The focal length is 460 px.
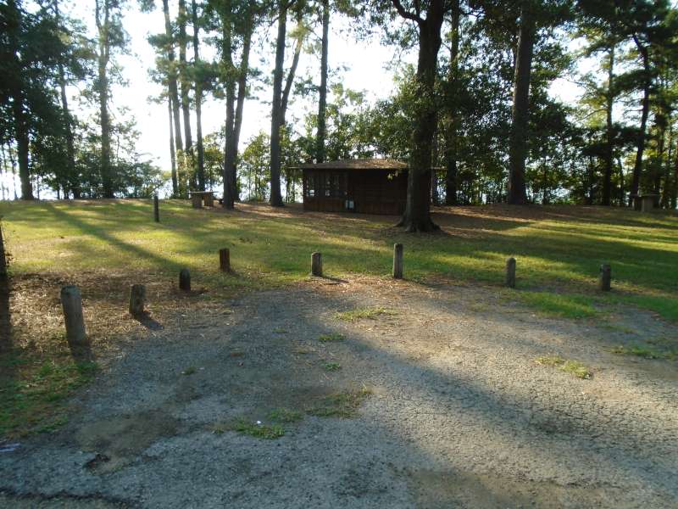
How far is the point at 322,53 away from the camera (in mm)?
30156

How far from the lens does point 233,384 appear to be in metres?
4.51

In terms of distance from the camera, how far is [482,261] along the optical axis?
37.5 ft

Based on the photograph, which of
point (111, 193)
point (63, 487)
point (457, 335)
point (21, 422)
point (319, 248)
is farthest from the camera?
point (111, 193)

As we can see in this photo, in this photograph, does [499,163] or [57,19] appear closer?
[57,19]

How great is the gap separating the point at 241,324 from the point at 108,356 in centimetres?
173

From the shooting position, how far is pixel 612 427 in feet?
12.3

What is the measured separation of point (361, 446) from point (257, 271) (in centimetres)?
669

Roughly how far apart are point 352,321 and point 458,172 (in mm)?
20340

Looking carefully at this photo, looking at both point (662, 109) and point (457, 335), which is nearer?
point (457, 335)

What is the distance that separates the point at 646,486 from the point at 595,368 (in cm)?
212

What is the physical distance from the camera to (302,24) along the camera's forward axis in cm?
2266

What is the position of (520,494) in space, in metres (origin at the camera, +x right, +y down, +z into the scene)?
(1.14, 1.50, 2.91)

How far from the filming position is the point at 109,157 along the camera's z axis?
30.8m

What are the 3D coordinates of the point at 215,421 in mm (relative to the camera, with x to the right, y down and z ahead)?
(-1011, 1365, 3807)

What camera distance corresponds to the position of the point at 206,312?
273 inches

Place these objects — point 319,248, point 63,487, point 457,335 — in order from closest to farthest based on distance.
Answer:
point 63,487
point 457,335
point 319,248

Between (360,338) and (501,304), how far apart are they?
2913mm

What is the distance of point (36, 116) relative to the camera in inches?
267

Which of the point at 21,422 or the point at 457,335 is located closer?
the point at 21,422

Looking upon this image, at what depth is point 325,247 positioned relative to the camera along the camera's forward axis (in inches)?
521

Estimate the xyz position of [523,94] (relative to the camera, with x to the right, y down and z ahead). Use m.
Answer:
(7.74, -6.71, 19.52)

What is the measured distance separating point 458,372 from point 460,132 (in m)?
11.1
